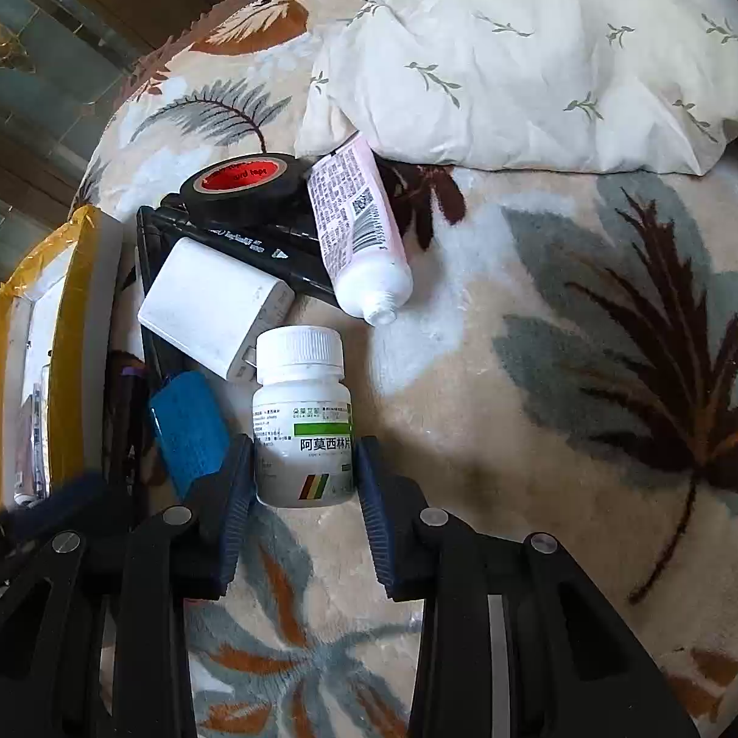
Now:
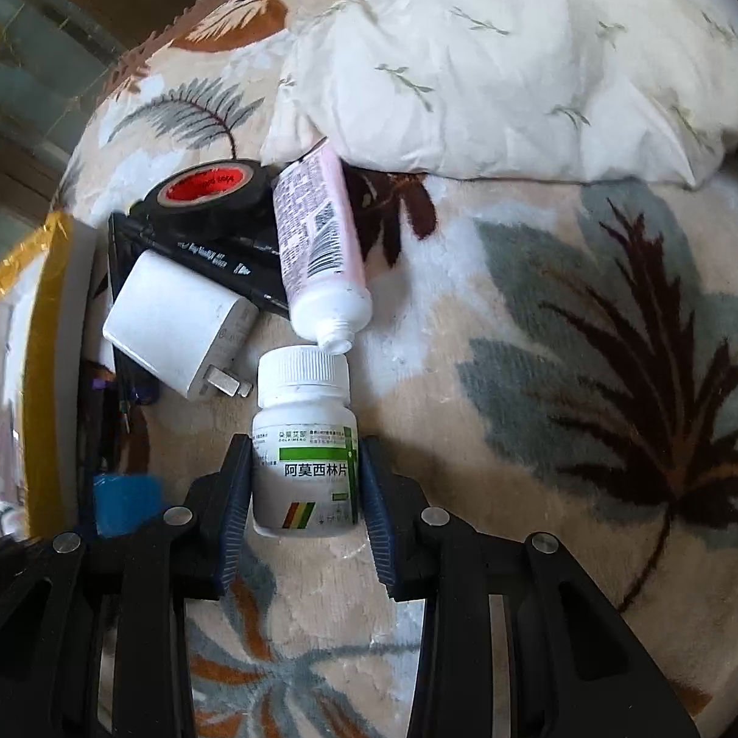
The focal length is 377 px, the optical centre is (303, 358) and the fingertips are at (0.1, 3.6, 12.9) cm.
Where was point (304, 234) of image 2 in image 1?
[343, 218]
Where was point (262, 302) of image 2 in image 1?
[300, 285]
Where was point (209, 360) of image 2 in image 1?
[249, 341]
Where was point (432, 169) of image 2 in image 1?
[460, 161]
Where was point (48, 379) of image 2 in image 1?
[75, 369]
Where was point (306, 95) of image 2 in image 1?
[340, 90]
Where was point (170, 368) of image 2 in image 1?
[208, 350]
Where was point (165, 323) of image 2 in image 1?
[203, 306]
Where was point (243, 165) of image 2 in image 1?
[276, 158]
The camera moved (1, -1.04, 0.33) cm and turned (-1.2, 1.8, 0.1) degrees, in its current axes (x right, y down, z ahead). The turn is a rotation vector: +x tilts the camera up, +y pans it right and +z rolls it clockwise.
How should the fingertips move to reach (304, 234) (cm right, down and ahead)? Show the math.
In image 1: (343, 218)
Lens distortion: small
With the camera's turn undone = (343, 218) rotated by (1.2, -1.8, -0.1) degrees = (331, 209)
Shift in x = 331 - 304 = 27 px
Pixels from centre = 331 - 303 = 28 px
Depth = (focal length * move right - pixels from centre * move ahead) / shift = (377 * 1 - 28 * 0.33) / 27 = (377 - 9.24) / 27 = 367.76 / 27 = 13.6 cm
Right of the camera ≈ 0.0 cm
Down from the camera ≈ -4.7 cm
Offset = (right, down, depth) - fingertips = (0.0, -4.7, 13.6) - (0.1, 3.6, 12.9) = (-0.1, -8.3, 0.7) cm
Would closing now pinch that exact spot? no
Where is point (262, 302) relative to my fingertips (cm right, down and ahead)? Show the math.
In image 1: (300, 285)
Lens distortion: small
With the camera's turn undone = (300, 285) rotated by (1.2, -1.8, -0.1) degrees = (288, 277)
Shift in x = 288 - 262 = 26 px
Pixels from centre = 288 - 303 = -15 px
Depth = (focal length * move right - pixels from centre * move ahead) / shift = (377 * 1 - (-15) * 0.33) / 26 = (377 - (-4.95)) / 26 = 381.95 / 26 = 14.7 cm
Right of the camera = (x - centre x) * depth / focal length = (262 - 303) * 14.7 / 377 = -1.6 cm
Down from the camera = (y - centre y) * depth / focal length = (302 - 358) * 14.7 / 377 = -2.2 cm
Offset = (right, down, depth) - fingertips = (-1.6, -2.2, 14.7) - (0.1, 3.6, 12.9) = (-1.7, -5.8, 1.8) cm
Would closing now pinch that exact spot? no
